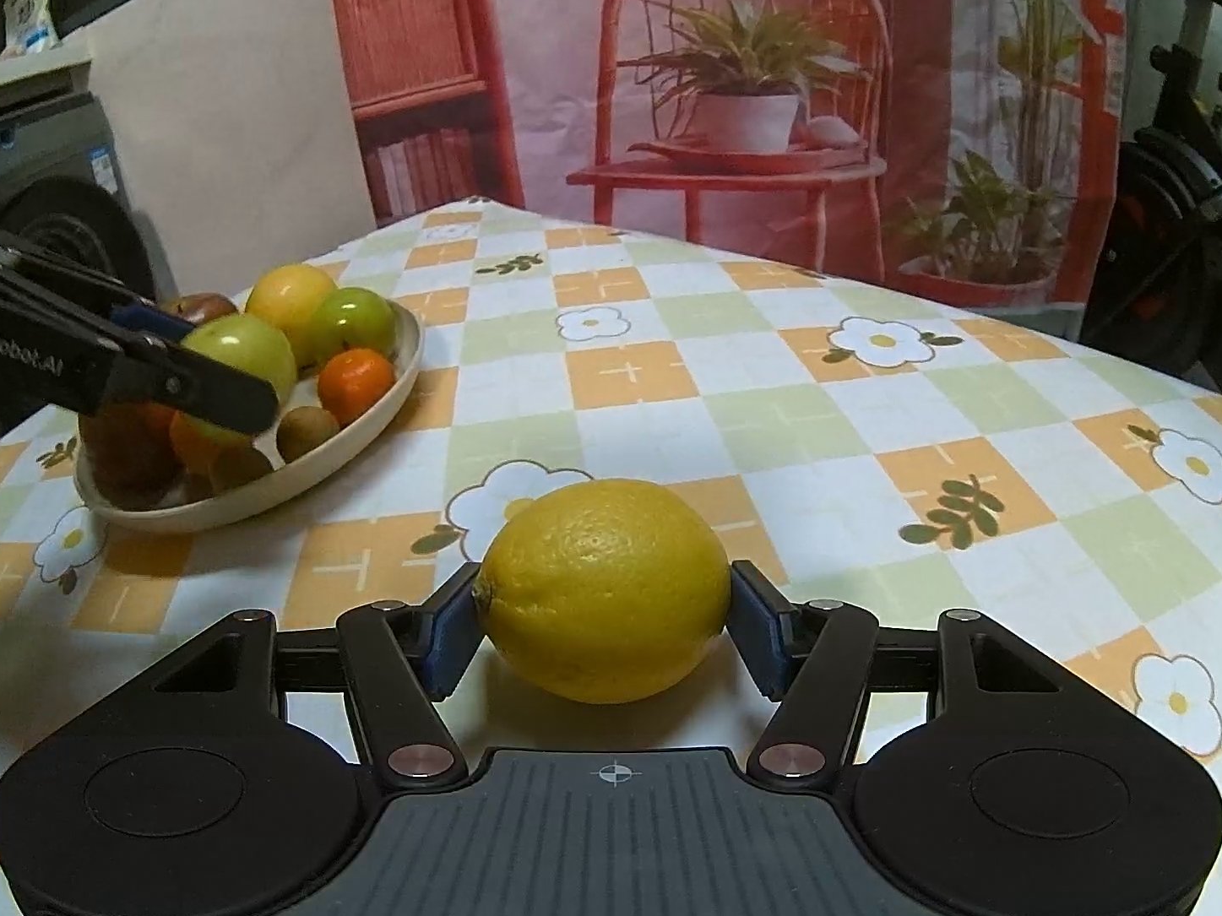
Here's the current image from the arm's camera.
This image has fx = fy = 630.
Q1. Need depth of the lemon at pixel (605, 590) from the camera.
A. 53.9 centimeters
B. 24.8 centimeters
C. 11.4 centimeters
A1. C

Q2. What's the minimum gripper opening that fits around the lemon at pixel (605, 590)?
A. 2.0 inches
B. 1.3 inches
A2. A

